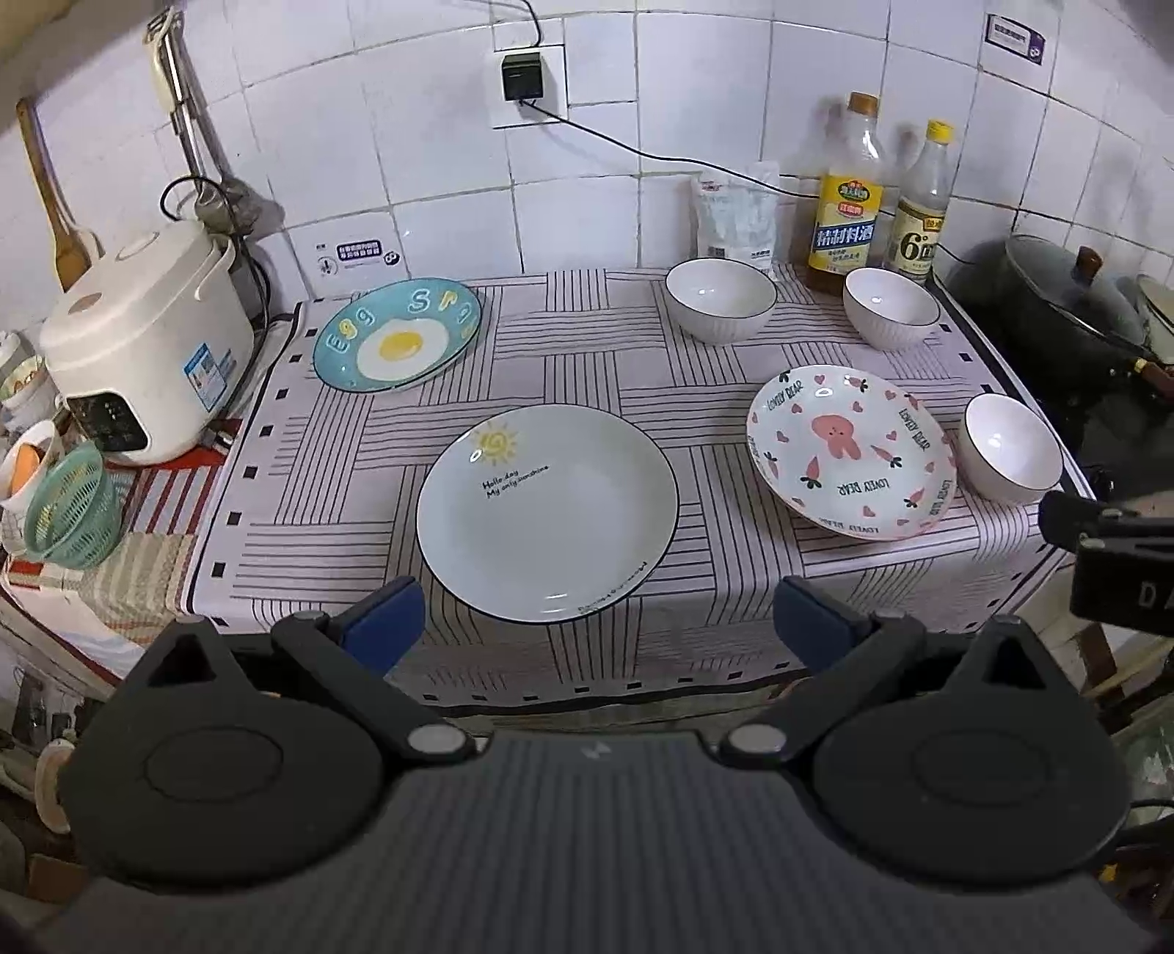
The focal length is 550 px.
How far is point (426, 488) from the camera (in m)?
0.429
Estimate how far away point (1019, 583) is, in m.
0.491
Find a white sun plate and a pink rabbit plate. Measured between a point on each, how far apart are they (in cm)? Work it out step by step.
White sun plate: pixel (547, 511), depth ≈ 44.9 cm
Pink rabbit plate: pixel (852, 452), depth ≈ 46.3 cm
Difference in the image plane ≈ 28.0 cm
Depth difference = 46.3 - 44.9 = 1.4 cm
Straight-line distance = sqrt(difference in the image plane^2 + depth difference^2) = sqrt(28.0^2 + 1.4^2) = 28.0 cm
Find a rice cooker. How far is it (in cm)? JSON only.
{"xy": [144, 346], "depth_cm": 40.0}
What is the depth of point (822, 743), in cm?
5.8
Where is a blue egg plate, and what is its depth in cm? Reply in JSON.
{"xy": [397, 343], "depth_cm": 60.2}
